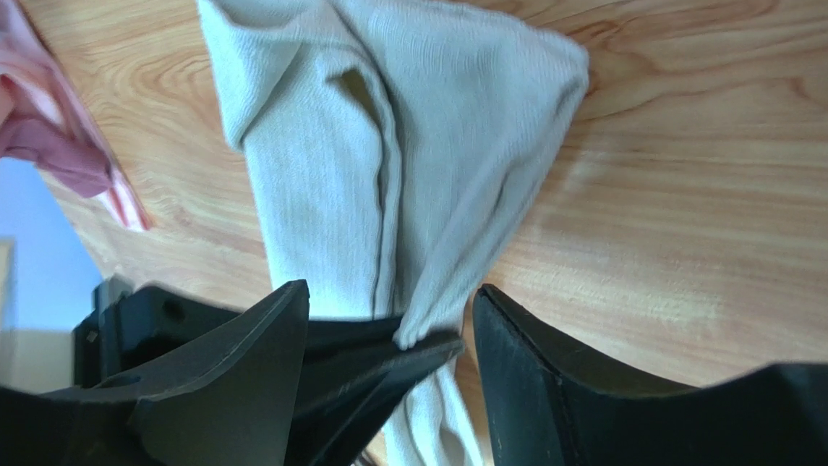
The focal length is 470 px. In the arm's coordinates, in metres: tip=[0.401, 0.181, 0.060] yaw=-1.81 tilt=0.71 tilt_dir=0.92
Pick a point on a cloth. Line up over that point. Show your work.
Cloth: at (400, 98)
Spot straight below the gripper: (430, 255)
Offset right in the image ≈ -0.026 m
Offset up in the image ≈ 0.045 m
Image right, in the arm's axes = (cos(yaw), sin(yaw)) = (cos(-1.81), sin(-1.81)) = (-0.237, -0.972)
Image up, in the arm's axes = (-sin(yaw), cos(yaw)) = (0.972, -0.237)
Move = offset right × image right + offset up × image up = -0.026 × (-0.237, -0.972) + 0.045 × (0.972, -0.237) = (0.050, 0.015) m
Target = tip + move = (0.401, 0.181) + (0.050, 0.015) = (0.451, 0.196) m
Distance to move = √(0.050² + 0.015²) = 0.052 m
Lined up before moving (within 0.02 m)? 0.052 ≥ 0.02, so no
